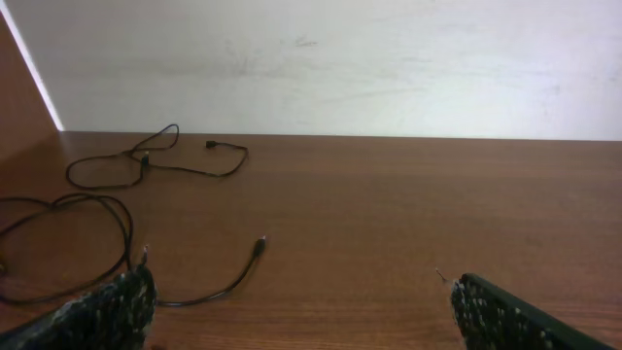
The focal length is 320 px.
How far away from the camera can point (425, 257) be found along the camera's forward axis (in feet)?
1.118

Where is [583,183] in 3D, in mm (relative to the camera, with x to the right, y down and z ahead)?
(411, 12, 472)

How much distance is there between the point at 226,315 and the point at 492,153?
51.5 cm

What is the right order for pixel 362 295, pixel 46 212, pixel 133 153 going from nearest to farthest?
pixel 362 295 → pixel 46 212 → pixel 133 153

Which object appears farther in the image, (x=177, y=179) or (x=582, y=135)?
(x=582, y=135)

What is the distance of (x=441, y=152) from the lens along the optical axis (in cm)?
56.2

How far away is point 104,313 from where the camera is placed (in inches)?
2.79

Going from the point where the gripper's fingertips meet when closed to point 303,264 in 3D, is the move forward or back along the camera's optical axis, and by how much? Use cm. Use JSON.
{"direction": "forward", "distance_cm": 23.6}

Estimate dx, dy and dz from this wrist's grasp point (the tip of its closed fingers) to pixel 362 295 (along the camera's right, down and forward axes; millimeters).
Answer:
(49, 79, 202)

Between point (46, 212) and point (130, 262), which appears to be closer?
point (130, 262)

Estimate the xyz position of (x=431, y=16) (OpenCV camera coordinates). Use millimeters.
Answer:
(196, -262, 515)

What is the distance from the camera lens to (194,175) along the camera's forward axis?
494 mm

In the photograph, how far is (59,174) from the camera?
0.494 meters

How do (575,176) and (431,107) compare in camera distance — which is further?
(431,107)

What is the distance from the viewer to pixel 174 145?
58.8 cm

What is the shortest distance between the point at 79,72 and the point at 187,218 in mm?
428

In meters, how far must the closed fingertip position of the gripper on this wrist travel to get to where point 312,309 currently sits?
0.208

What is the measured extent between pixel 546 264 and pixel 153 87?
67.0cm

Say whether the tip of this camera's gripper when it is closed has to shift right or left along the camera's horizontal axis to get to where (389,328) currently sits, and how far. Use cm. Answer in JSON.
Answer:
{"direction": "right", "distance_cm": 6.7}

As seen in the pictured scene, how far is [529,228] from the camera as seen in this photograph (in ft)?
1.249

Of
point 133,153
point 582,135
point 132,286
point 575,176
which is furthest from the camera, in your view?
point 582,135

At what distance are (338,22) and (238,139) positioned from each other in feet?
0.906

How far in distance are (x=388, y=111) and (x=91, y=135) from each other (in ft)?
1.937

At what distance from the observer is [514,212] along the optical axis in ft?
1.345

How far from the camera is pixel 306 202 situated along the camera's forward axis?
430 millimetres

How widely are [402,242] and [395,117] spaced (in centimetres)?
31.5

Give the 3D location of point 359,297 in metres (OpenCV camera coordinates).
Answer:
(0.044, 0.115, 0.296)
